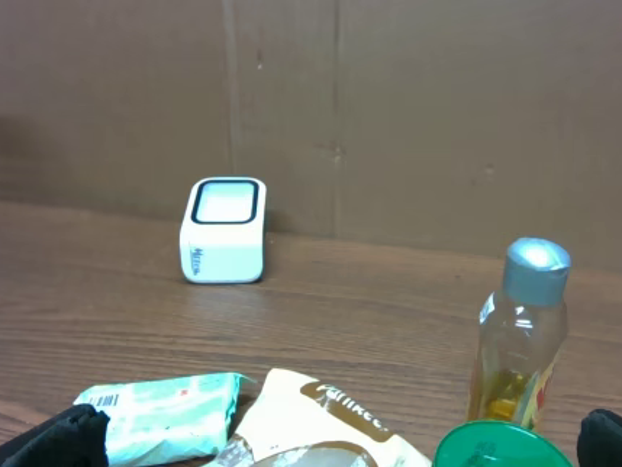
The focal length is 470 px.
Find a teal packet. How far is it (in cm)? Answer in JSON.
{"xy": [170, 414], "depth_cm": 31.2}
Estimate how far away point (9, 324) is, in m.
0.442
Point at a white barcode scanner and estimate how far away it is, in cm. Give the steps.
Location: (224, 215)
Edges: (181, 228), (263, 232)
Apparent size = sqrt((263 - 181)^2 + (232 - 228)^2) = 82 px
Actual size ≈ 8.8 cm
Distance = focal length * actual size / apparent size = 470 * 8.8 / 82 = 50.4 cm
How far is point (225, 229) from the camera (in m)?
0.511
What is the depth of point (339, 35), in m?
0.543
